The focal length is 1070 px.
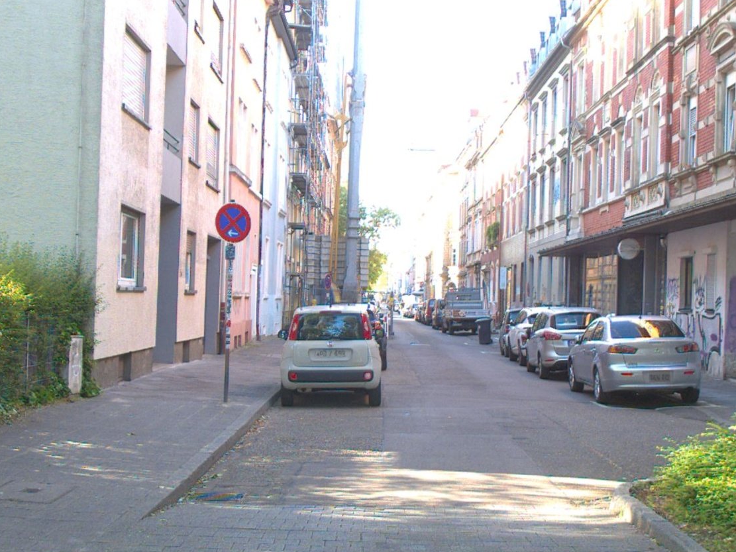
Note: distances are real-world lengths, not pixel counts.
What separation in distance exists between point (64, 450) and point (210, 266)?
18.6 metres

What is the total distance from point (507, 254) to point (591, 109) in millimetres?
25617

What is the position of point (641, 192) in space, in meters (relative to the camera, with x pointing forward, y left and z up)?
(31.86, -8.13, 2.37)

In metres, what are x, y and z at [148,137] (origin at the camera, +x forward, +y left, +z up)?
(18.81, 3.87, 2.32)

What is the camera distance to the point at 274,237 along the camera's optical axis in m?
42.1

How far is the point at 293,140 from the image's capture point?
50.1 metres

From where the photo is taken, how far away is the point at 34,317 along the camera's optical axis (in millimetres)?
13320

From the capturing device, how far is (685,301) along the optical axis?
27611 millimetres

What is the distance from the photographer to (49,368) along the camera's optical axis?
1386 centimetres

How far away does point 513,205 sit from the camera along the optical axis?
64.1 meters

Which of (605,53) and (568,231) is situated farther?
(568,231)

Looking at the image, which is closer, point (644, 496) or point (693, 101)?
point (644, 496)

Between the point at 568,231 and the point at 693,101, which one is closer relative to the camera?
the point at 693,101

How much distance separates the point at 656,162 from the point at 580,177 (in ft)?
38.6

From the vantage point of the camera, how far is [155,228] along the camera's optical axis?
19785mm

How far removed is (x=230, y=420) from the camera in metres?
13.4

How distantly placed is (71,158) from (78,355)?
2.87 m

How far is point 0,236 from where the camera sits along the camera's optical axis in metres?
15.7

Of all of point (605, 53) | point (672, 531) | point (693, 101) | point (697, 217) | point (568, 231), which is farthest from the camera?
point (568, 231)

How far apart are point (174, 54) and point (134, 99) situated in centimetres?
371

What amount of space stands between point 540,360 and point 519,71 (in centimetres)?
4059

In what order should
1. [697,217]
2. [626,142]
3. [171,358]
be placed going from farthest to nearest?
[626,142], [697,217], [171,358]

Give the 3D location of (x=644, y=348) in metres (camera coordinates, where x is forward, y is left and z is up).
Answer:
(18.18, -4.70, -1.17)
